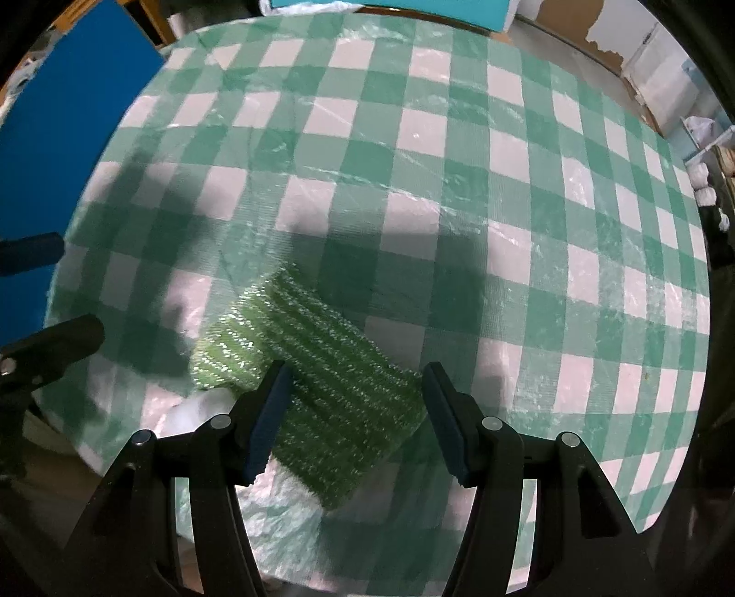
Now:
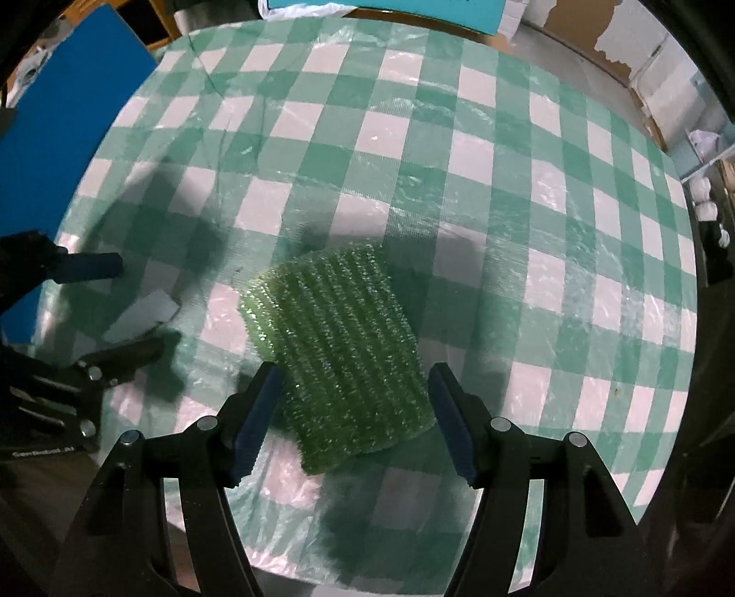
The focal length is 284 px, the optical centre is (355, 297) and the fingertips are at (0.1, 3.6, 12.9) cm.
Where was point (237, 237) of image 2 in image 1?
[279, 240]
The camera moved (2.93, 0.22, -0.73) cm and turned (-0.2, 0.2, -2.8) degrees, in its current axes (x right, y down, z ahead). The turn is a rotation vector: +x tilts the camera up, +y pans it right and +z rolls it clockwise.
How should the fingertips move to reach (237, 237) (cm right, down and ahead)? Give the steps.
Same point in image 1: (279, 240)
Lens distortion: too large to triangulate
Estimated depth: about 15.2 cm
Right of the camera: about -6.8 cm
Down from the camera: about -3.5 cm
From the fingertips = (right, down, depth) - fingertips = (-6.8, -3.5, 15.2) - (0.1, 3.6, 12.9) = (-6.9, -7.1, 2.3) cm
Between the fingers? no
